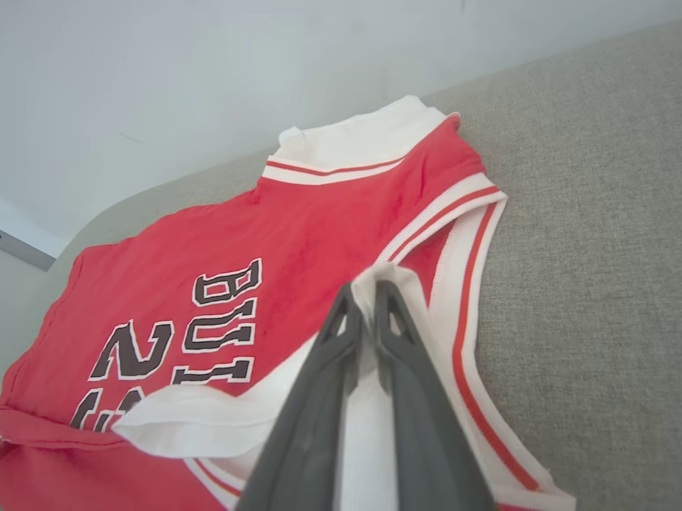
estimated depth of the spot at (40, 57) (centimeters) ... 51.7
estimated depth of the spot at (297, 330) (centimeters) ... 17.7
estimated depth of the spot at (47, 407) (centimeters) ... 25.6
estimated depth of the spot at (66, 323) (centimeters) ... 32.5
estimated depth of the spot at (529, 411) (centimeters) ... 11.2
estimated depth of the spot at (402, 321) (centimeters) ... 8.6
